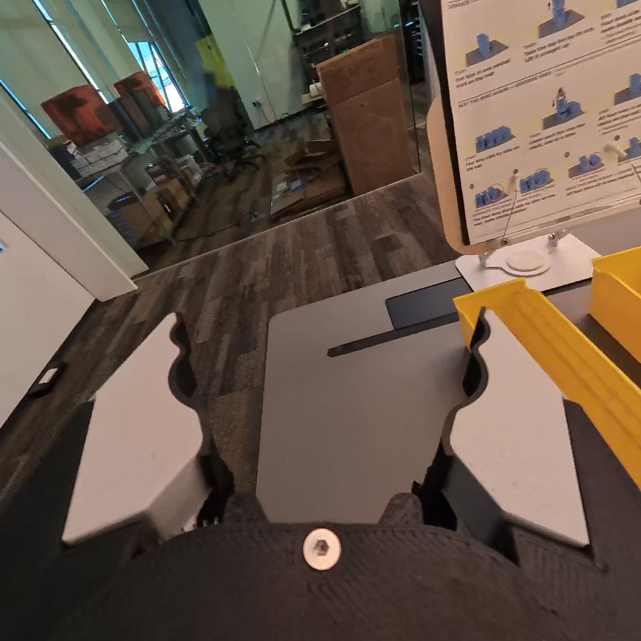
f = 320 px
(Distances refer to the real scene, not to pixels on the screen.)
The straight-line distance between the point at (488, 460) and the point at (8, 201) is 3.5 m.
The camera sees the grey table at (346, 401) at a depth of 0.5 m.
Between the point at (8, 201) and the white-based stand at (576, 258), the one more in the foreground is the white-based stand at (576, 258).
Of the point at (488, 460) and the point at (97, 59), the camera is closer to the point at (488, 460).
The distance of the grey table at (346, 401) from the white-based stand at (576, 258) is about 0.5 m.
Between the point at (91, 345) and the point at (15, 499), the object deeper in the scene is the point at (91, 345).
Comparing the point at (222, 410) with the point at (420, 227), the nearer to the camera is the point at (222, 410).
